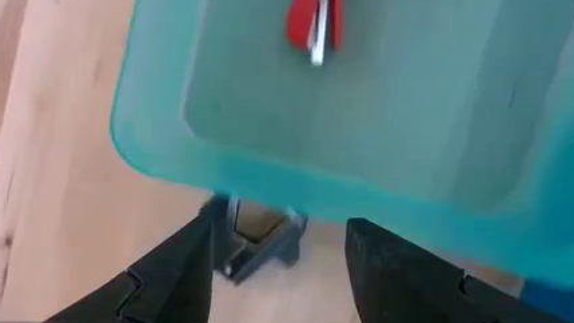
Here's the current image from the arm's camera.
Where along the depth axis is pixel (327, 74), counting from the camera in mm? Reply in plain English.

The depth is 217 mm.

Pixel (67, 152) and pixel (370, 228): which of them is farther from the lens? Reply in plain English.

pixel (67, 152)

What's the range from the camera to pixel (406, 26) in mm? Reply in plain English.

214 mm from the camera.

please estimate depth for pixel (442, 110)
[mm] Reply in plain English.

I'd say 218 mm.

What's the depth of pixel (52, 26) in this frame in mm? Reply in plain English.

I'd estimate 215 mm.

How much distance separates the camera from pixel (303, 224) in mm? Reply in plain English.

Roughly 217 mm from the viewpoint.

